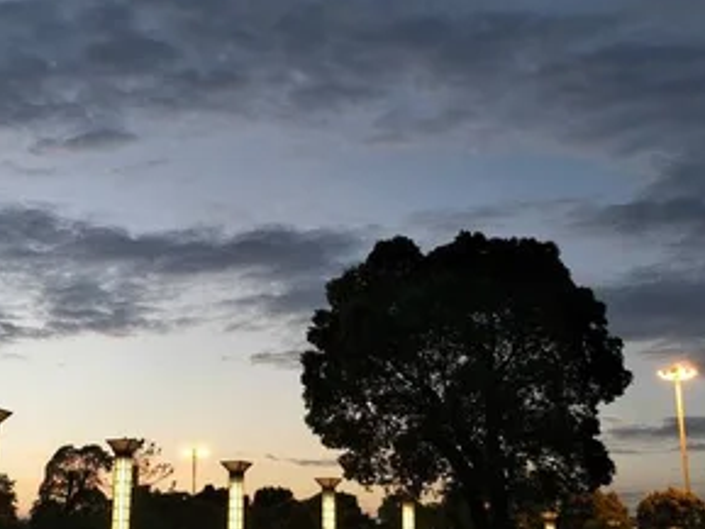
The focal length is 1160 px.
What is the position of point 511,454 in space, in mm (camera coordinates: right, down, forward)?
(5317, 6422, 39698)

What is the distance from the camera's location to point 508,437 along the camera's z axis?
1552 inches

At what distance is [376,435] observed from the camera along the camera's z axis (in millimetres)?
41574

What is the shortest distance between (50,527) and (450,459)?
39.1 meters

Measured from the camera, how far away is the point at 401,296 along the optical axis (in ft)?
133

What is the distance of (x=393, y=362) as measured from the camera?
40768 mm

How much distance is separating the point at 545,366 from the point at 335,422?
7938 mm

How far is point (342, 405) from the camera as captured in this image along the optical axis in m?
42.2

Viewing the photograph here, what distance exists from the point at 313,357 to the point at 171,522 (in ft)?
124

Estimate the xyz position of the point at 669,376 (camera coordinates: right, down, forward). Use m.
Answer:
(12.27, 4.36, 45.93)

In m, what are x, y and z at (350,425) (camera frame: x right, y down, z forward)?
(-0.11, 5.80, 41.98)

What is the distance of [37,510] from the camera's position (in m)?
78.4

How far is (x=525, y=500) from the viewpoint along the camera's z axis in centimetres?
4032

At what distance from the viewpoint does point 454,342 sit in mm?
39947

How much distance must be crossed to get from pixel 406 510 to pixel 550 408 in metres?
22.3

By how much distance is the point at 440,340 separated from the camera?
40.0m
